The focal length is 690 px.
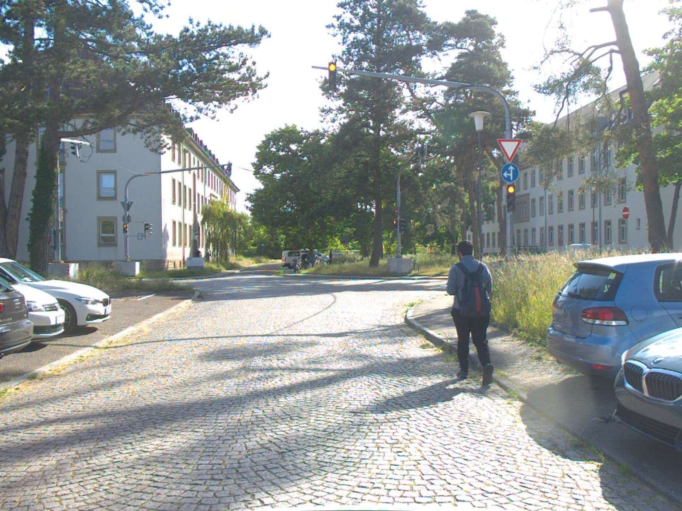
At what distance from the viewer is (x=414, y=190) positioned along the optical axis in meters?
46.7

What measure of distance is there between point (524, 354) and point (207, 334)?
256 inches

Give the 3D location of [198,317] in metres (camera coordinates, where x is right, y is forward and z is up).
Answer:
(-3.70, 17.95, -1.52)

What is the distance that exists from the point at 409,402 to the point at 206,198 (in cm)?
7498

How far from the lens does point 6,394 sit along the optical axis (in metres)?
8.38

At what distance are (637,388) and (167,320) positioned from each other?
14134 mm

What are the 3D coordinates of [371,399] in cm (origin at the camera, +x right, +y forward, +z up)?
(33, 738, -147)

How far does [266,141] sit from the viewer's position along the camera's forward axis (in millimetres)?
64078

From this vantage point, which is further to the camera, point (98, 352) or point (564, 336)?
point (98, 352)

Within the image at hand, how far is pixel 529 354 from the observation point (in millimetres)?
9887

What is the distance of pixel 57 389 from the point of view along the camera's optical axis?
8589 millimetres

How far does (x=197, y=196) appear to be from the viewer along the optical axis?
7343cm

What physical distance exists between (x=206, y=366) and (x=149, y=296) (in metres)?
16.5

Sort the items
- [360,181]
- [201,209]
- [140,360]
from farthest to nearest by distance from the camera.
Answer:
[201,209], [360,181], [140,360]

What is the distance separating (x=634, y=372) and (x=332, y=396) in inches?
130

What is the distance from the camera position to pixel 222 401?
739cm

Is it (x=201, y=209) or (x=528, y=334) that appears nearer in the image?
(x=528, y=334)

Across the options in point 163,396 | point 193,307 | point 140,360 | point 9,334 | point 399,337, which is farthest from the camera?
point 193,307

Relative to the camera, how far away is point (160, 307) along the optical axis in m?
21.2

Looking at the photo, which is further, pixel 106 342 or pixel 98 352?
pixel 106 342

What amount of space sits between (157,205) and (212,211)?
18152mm

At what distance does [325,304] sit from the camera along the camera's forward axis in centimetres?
2073

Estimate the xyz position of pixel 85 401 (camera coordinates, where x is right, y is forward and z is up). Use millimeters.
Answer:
(-2819, 7647, -1531)
